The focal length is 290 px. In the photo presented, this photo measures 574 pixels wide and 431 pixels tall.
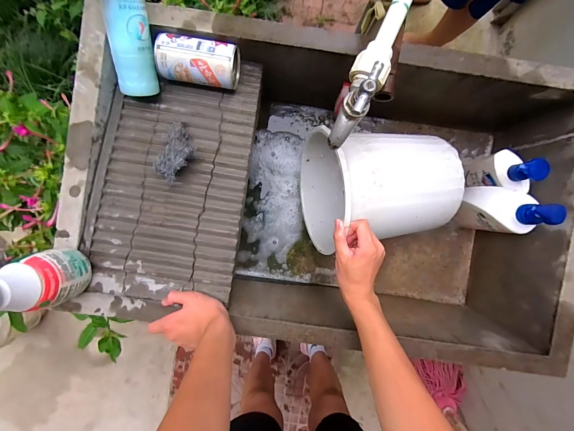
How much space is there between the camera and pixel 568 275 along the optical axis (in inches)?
18.59

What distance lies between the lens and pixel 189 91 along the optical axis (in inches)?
19.98

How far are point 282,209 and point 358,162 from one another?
0.27 meters

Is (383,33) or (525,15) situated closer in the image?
(383,33)

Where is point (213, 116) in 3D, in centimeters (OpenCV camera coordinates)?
(-12.7, -17.2, 50.2)

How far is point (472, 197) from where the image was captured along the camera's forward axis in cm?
56.9

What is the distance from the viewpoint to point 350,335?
0.47 metres

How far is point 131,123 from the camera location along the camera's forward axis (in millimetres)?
494

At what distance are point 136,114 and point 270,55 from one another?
12.87 inches

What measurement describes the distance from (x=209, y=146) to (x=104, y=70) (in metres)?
0.20

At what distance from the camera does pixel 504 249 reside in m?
0.59

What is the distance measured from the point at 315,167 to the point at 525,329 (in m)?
0.49

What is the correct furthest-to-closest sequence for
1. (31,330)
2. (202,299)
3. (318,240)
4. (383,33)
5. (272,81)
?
(31,330) → (272,81) → (318,240) → (202,299) → (383,33)

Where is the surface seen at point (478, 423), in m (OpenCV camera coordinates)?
(0.714, 0.776, 1.082)

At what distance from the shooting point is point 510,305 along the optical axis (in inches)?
22.10

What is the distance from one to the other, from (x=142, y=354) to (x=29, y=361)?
504mm

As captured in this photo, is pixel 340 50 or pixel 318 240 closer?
pixel 340 50

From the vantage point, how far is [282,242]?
0.68 metres

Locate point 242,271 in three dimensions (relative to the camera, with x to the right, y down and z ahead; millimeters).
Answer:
(-103, 130, 677)

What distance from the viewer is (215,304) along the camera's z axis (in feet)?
1.47

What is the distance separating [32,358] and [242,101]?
159.6cm

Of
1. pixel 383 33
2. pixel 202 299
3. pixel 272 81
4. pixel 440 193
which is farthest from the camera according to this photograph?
pixel 272 81

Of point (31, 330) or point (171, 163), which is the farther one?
point (31, 330)
